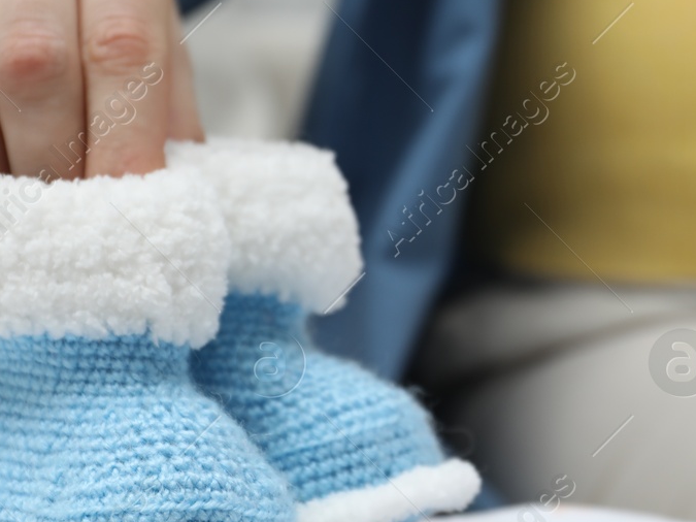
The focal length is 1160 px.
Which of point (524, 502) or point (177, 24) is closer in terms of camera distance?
point (177, 24)

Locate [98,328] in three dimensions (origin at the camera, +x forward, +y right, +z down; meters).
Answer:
(0.34, -0.07, 0.02)

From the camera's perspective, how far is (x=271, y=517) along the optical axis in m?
0.34

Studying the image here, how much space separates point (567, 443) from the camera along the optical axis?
61cm

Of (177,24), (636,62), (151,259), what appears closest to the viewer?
(151,259)

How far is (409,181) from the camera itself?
620mm

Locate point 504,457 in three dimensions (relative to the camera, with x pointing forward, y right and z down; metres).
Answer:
(0.65, 0.09, 0.11)

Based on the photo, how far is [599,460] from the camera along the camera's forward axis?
593 mm

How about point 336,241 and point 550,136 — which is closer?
point 336,241

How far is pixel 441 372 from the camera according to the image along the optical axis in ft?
2.29

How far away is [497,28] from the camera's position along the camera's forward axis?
626mm

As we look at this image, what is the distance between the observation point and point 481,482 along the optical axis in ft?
1.28

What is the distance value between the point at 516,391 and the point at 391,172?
14 centimetres

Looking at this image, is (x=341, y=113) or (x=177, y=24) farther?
(x=341, y=113)

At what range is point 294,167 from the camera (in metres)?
0.38

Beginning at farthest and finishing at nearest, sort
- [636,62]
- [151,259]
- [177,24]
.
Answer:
1. [636,62]
2. [177,24]
3. [151,259]

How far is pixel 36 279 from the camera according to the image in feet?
1.10

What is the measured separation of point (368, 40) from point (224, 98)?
0.37 meters

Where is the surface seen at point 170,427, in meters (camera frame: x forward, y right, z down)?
(0.33, -0.05, 0.05)

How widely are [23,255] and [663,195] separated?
38 cm

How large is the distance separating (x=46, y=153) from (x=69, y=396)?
3.2 inches

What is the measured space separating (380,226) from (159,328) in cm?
31

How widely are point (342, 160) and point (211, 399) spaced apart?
0.32 meters
